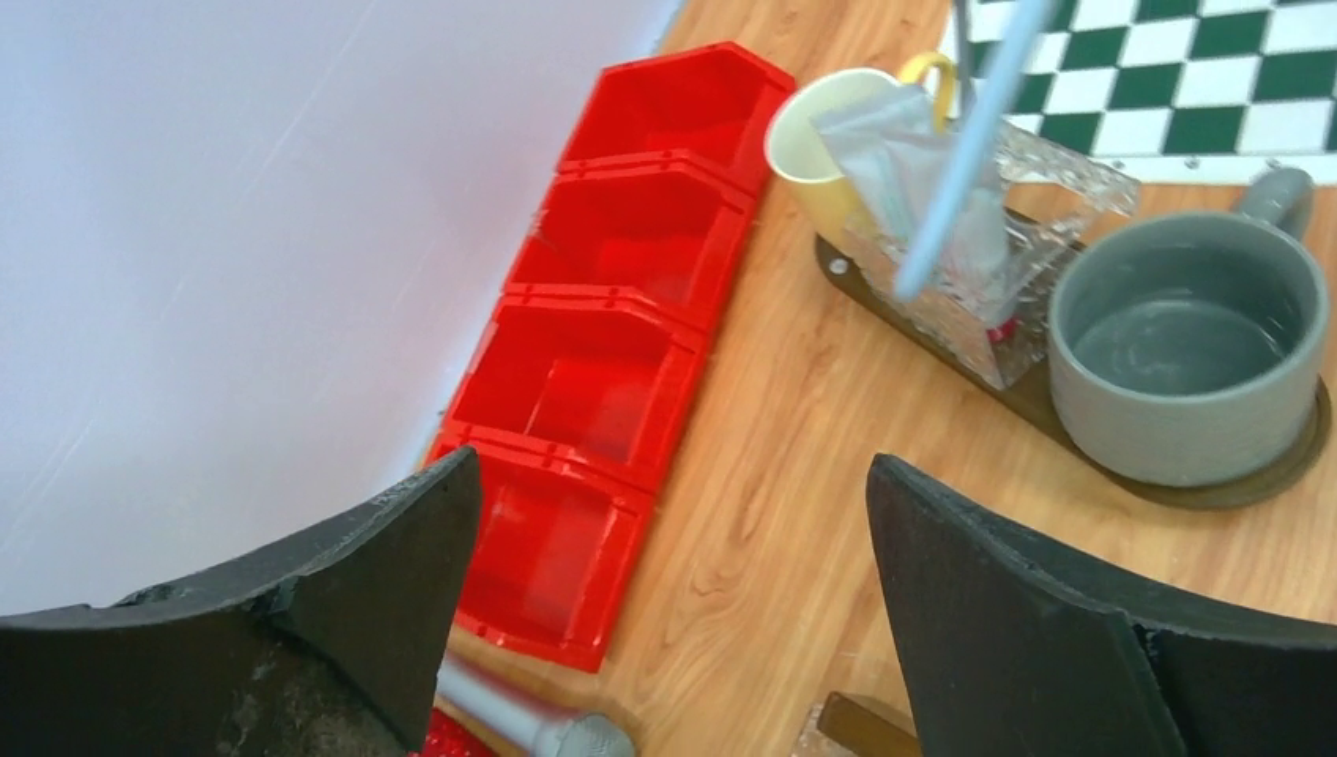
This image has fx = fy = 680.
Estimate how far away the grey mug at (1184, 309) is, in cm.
30.0
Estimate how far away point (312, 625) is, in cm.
7.8
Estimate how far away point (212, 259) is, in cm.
50.7
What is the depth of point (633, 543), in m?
0.456
